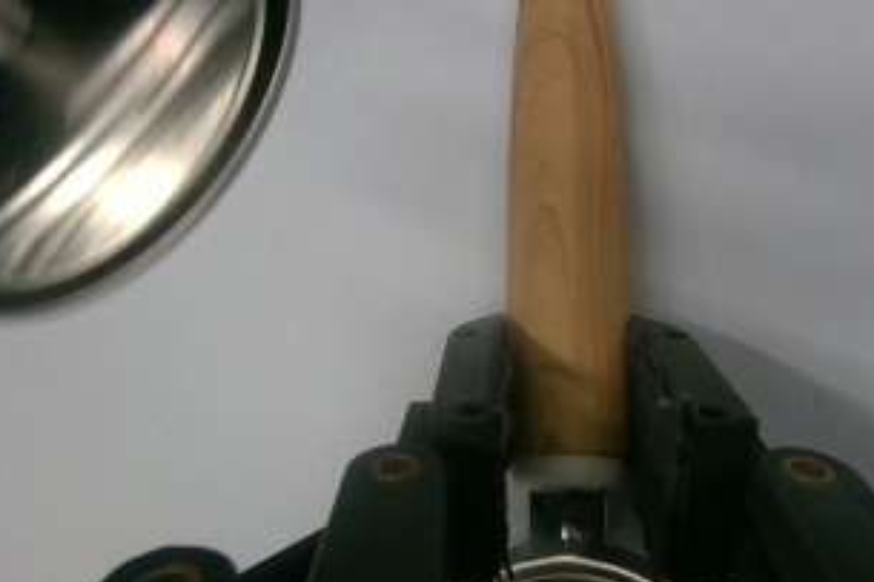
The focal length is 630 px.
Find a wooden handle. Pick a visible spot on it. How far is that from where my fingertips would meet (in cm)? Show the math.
Where the fingertips would meet: at (552, 379), depth: about 11.2 cm
Wooden handle: at (565, 150), depth: about 10.0 cm
Ahead = object depth - fingertip depth = 10.0 - 11.2 = -1.2 cm
Right of the fingertips: about 0.1 cm
Down from the fingertips: about -3.7 cm
Straight-line distance = sqrt(ahead^2 + right^2 + down^2) = sqrt((-1.2)^2 + 0.1^2 + (-3.7)^2) = 3.9 cm
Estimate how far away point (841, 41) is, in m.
0.119
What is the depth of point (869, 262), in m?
0.108
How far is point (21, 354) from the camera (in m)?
0.160
